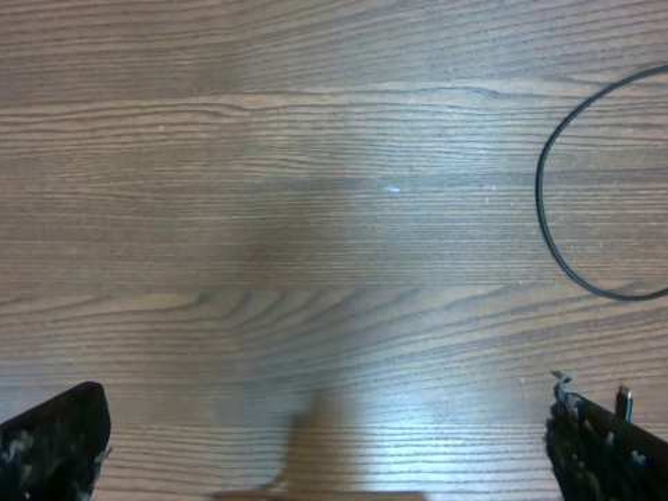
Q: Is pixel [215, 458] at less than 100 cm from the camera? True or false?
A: true
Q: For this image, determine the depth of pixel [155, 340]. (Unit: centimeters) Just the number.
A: 39.6
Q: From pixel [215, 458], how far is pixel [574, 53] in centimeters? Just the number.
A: 45.3
